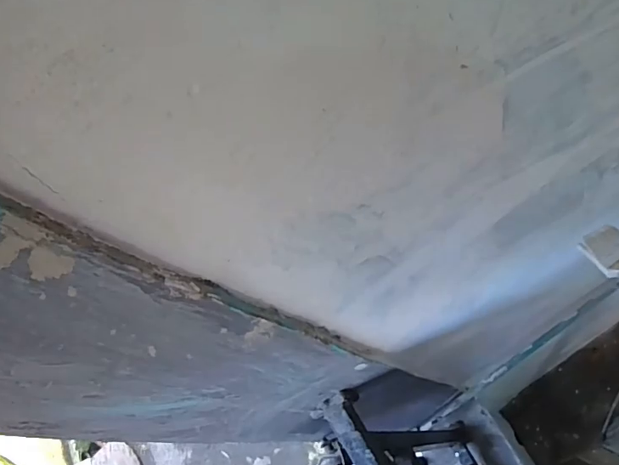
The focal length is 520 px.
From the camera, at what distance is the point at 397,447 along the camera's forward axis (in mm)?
807

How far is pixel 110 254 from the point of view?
295 mm

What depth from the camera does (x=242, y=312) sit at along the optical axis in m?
0.426

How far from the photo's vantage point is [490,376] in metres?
1.181

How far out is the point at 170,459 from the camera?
2376 mm

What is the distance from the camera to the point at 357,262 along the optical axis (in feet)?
1.569

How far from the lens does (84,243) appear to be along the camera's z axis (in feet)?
0.914

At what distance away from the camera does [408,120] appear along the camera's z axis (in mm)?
354

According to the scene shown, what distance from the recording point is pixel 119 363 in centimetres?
37.8
